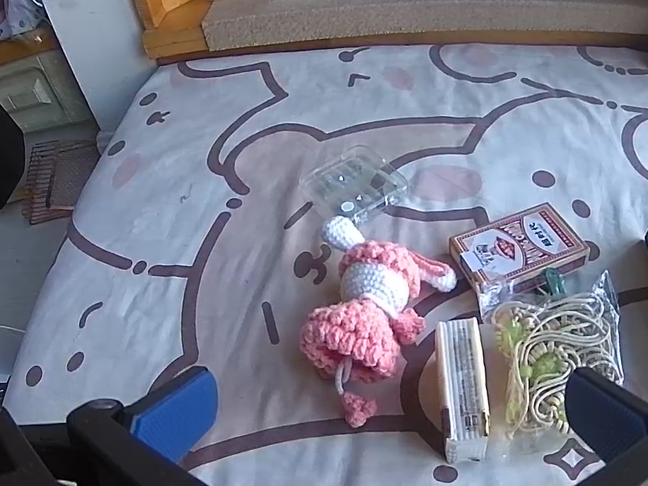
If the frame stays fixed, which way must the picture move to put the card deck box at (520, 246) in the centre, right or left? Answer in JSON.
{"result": "left"}

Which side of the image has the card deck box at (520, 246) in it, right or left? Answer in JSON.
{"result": "right"}

